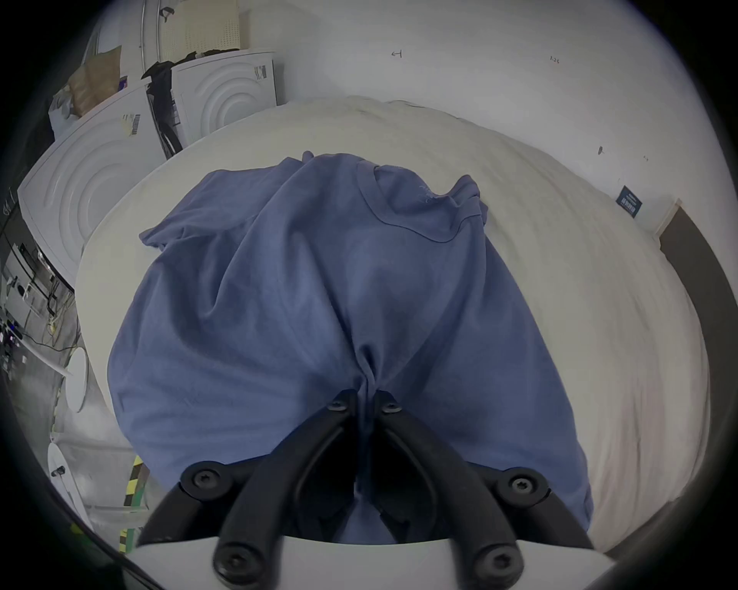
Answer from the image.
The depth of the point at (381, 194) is 0.191 metres.
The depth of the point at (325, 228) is 0.170 metres.
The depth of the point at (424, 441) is 0.061 metres.
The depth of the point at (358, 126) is 0.367 metres.
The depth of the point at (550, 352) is 0.131 metres.
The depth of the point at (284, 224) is 0.149 metres.
